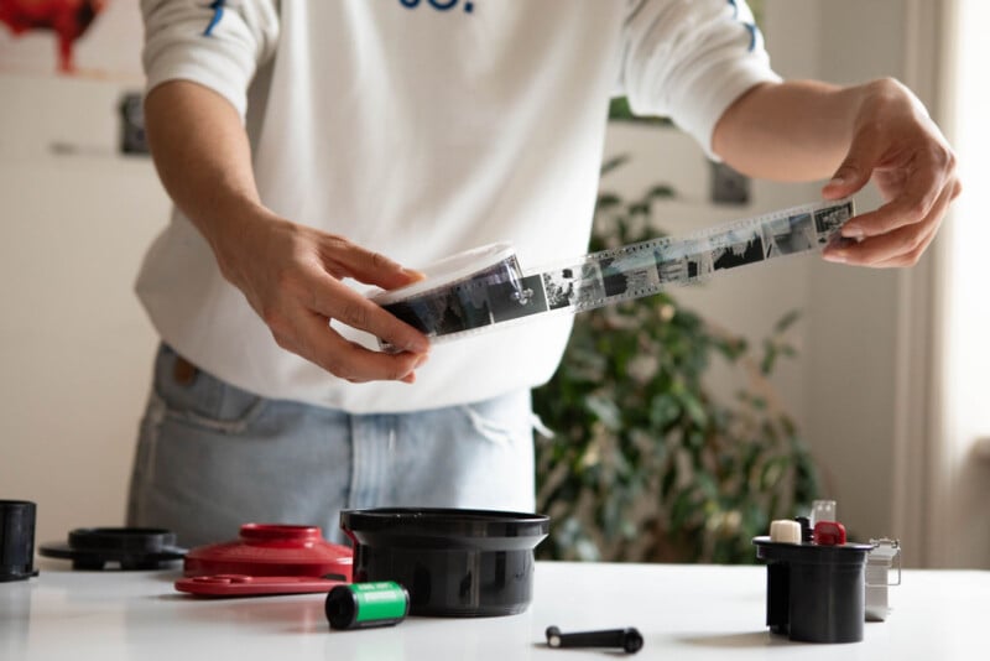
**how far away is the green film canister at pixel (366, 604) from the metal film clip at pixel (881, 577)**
My estimate is 30.9 cm.

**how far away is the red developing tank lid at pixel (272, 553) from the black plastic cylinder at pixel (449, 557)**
My estimate is 17.9 cm.

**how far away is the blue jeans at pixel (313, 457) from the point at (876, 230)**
My estimate is 46.9 cm.

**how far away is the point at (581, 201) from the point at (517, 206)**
My estimate is 6.7 cm.

